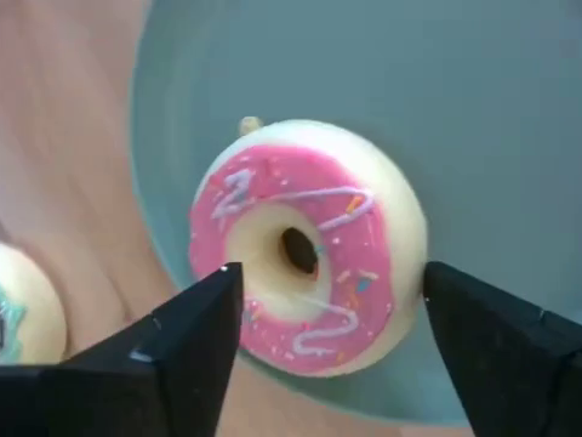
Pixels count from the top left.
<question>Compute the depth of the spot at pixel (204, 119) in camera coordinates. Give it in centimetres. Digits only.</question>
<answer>15.5</answer>
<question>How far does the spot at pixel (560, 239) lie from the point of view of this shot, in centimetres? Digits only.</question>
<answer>11.3</answer>
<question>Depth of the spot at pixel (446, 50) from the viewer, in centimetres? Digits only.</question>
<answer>11.7</answer>
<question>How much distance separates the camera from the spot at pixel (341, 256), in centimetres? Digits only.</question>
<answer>10.2</answer>
